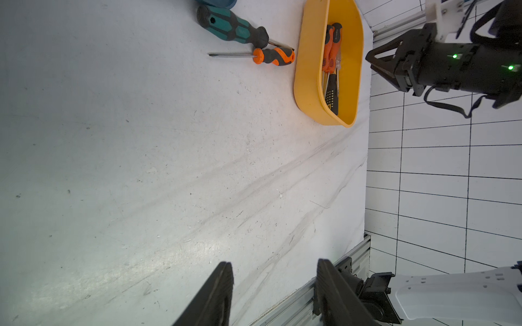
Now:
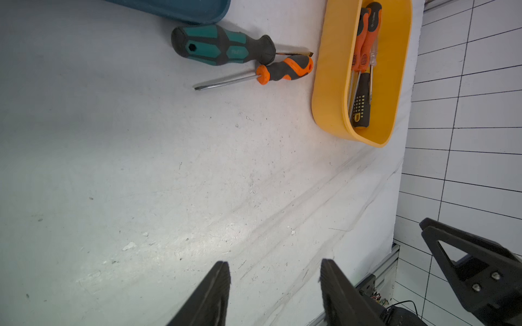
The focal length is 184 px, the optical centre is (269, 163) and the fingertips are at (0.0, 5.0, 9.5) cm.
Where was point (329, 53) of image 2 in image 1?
[305, 50]
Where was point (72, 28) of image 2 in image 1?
out of view
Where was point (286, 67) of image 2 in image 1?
[275, 53]
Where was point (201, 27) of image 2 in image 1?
[219, 8]
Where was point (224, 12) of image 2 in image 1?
[233, 4]
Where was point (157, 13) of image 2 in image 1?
out of view
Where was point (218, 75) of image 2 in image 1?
[225, 50]
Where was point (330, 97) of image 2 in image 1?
[308, 79]
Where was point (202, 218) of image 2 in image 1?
[209, 161]
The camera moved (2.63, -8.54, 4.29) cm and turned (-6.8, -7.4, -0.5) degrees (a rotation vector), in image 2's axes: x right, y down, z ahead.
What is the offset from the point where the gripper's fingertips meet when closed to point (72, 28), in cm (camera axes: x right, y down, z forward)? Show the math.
In image 1: out of view, so can't triangulate
Depth ≈ 12.3 cm
Right of the camera ≈ -13.3 cm
Down from the camera ≈ -8.5 cm
Offset = (right, down, depth) - fingertips = (-13.3, -8.5, 12.3) - (0.0, 5.0, 9.5) = (-13.3, -13.5, 2.8) cm
Between the fingers? no
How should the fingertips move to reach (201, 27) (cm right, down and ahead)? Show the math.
In image 1: (219, 8)
Lens distortion: small, but non-square pixels can throw off triangulation
Depth ≈ 14.9 cm
Right of the camera ≈ -5.6 cm
Down from the camera ≈ -10.4 cm
Offset = (right, down, depth) - fingertips = (-5.6, -10.4, 14.9) - (0.0, 5.0, 9.5) = (-5.6, -15.4, 5.4) cm
Between the fingers? no
